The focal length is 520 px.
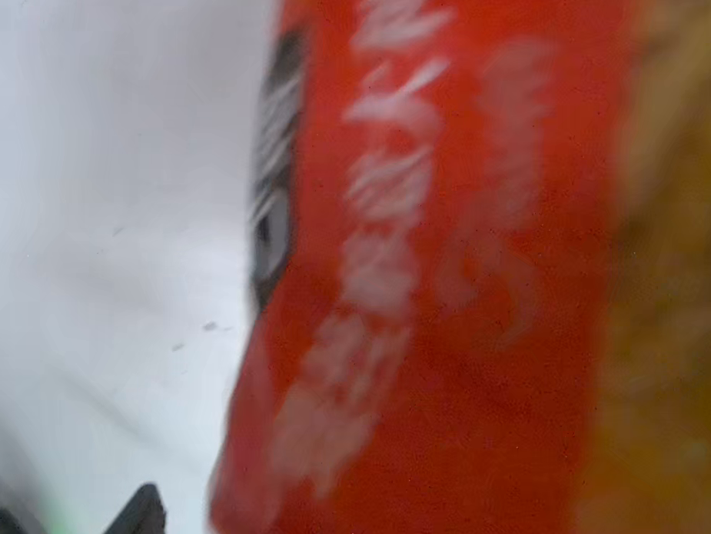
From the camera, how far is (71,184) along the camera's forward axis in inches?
9.58

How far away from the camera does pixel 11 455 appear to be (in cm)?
34.2

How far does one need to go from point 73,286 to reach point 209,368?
11.1 cm

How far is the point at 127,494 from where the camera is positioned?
0.249 metres

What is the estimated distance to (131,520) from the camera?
3.26 inches

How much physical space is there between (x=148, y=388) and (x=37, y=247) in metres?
0.119

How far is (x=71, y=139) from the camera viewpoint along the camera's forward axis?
23.8 centimetres

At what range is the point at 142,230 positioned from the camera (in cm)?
21.1

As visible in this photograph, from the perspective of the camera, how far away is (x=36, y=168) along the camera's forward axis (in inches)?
10.50

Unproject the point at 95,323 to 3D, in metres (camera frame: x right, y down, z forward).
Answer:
(-0.128, 0.026, 0.248)

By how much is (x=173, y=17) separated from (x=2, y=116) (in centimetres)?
17.8

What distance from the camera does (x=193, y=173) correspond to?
0.186 meters

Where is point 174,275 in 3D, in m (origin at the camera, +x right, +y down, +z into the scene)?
(-0.073, 0.003, 0.203)

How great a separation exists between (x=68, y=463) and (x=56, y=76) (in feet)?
0.647

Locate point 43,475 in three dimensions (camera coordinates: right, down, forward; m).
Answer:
(-0.190, 0.117, 0.310)

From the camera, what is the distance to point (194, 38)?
17.6 cm
